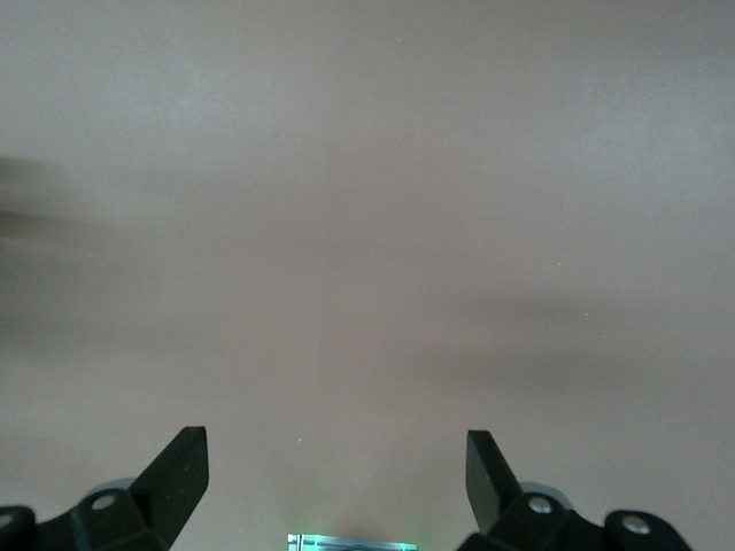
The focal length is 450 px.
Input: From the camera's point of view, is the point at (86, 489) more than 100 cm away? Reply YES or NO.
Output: NO.
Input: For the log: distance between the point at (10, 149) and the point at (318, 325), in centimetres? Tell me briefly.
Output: roughly 43.6 cm
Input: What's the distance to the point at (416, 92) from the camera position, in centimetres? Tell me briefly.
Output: Its depth is about 52.6 cm.
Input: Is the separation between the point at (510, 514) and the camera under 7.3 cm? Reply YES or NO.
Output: NO.
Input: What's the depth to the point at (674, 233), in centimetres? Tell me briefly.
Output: It's roughly 56.0 cm from the lens.
